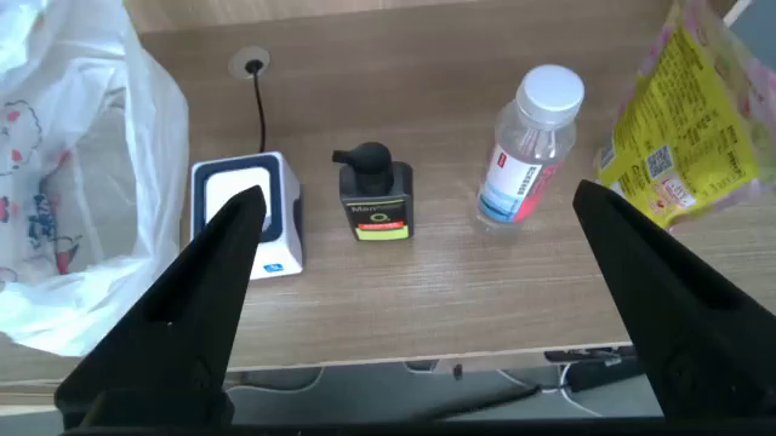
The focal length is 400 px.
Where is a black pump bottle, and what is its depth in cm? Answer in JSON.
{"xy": [376, 200], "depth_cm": 33.8}
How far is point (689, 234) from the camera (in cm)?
42.2
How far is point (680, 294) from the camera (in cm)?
7.7
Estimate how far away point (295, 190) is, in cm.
43.1
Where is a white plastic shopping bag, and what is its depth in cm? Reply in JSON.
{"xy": [73, 182], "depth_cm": 47.6}
